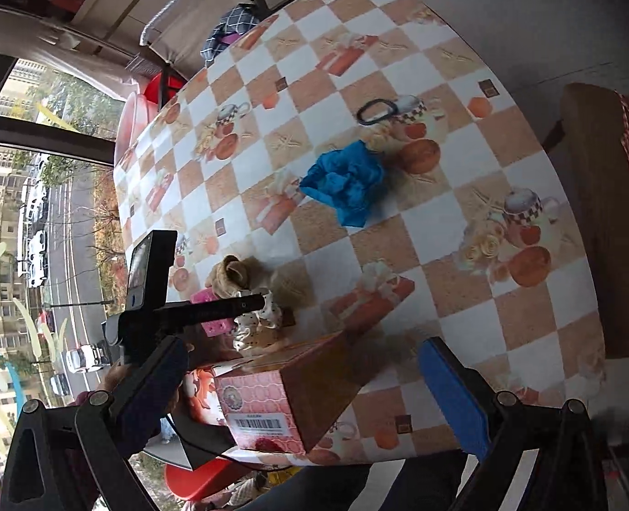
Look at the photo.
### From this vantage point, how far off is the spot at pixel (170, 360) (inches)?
3.6 inches

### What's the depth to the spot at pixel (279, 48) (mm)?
380 millimetres

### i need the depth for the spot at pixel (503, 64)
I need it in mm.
660 millimetres

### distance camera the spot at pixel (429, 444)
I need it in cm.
26.6 centimetres

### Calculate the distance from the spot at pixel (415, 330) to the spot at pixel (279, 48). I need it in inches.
18.5 inches

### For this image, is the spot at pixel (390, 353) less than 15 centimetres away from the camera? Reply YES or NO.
NO

